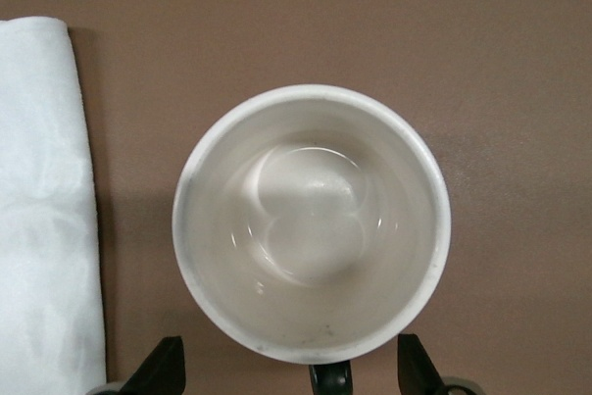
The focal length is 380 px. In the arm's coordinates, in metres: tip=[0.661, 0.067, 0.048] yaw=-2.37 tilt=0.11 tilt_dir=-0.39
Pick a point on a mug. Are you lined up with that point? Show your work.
Mug: at (312, 211)
Going straight down, the gripper lands at: (300, 309)
Gap right in the picture ≈ 0.008 m
Gap up in the picture ≈ 0.055 m
Picture right, in the arm's axes = (cos(yaw), sin(yaw)) = (cos(-2.37), sin(-2.37)) = (-0.717, -0.697)
Picture up, in the arm's axes = (-sin(yaw), cos(yaw)) = (0.697, -0.717)
Move = gap right × picture right + gap up × picture up = 0.008 × (-0.717, -0.697) + 0.055 × (0.697, -0.717) = (0.033, -0.045) m
Goal = tip + move = (0.661, 0.067) + (0.033, -0.045) = (0.694, 0.022) m
Length of the move = √(0.033² + (-0.045)²) = 0.056 m
Lined up (within 0.02 m)? 0.056 ≥ 0.02, so no
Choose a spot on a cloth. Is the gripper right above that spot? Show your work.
Cloth: at (51, 301)
Going straight down, the gripper lands at: (300, 309)
Gap right in the picture ≈ -0.139 m
Gap up in the picture ≈ 0.007 m
Picture right, in the arm's axes = (cos(yaw), sin(yaw)) = (cos(-2.37), sin(-2.37)) = (-0.717, -0.697)
Picture up, in the arm's axes = (-sin(yaw), cos(yaw)) = (0.697, -0.717)
Move = gap right × picture right + gap up × picture up = -0.139 × (-0.717, -0.697) + 0.007 × (0.697, -0.717) = (0.105, 0.092) m
Goal = tip + move = (0.661, 0.067) + (0.105, 0.092) = (0.766, 0.159) m
Length of the move = √(0.105² + 0.092²) = 0.140 m
Lined up (within 0.02 m)? 0.140 ≥ 0.02, so no
